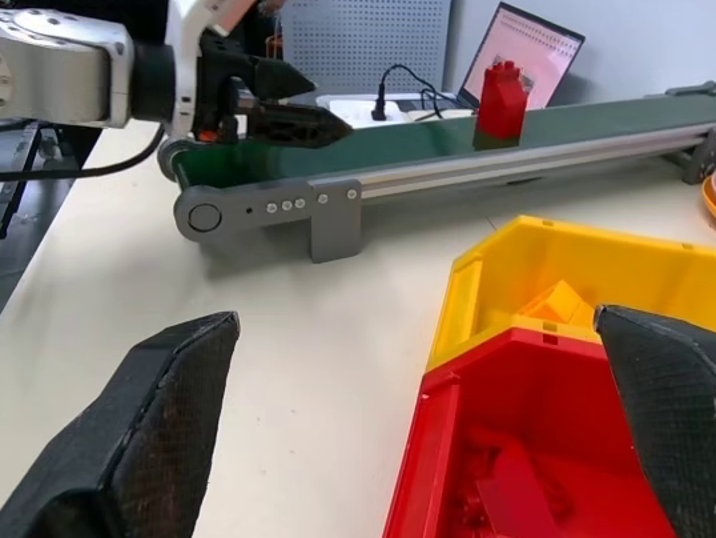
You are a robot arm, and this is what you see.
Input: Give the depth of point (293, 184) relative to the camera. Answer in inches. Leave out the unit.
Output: 15.3
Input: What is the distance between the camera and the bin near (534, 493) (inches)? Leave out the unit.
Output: 9.1
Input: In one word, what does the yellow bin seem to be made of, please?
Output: Plastic
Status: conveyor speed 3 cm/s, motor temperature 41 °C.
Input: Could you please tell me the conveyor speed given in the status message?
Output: The conveyor speed is 3 cm/s.
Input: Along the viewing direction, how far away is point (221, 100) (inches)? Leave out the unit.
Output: 13.5
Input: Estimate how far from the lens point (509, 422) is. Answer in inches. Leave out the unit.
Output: 10.8
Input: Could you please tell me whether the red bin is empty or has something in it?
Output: The red bin has some red items in it.
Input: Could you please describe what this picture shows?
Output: A robot gripper's view of a pale table with a red bin and a yellow bin holding items, beside a green conveyor belt carrying a red object, with another robot arm at the upper left.
